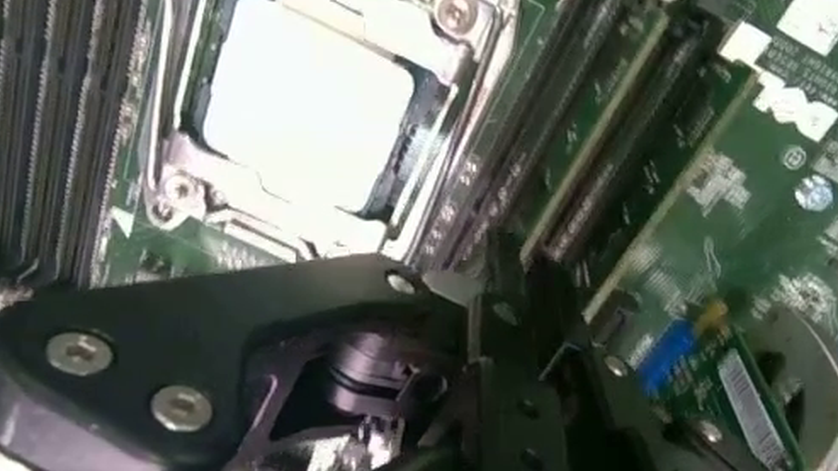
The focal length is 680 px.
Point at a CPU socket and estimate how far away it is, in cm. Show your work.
Pixel: (330, 63)
Opposite edges: (157, 62), (486, 107)
Apparent size = √((486 - 157)² + (107 - 62)²) = 332 px
Actual size ≈ 7.9 cm
Depth = focal length × actual size / apparent size = 680 × 7.9 / 332 = 16.2 cm
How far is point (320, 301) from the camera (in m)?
0.102
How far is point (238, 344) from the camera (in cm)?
8.6
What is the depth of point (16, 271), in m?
0.189
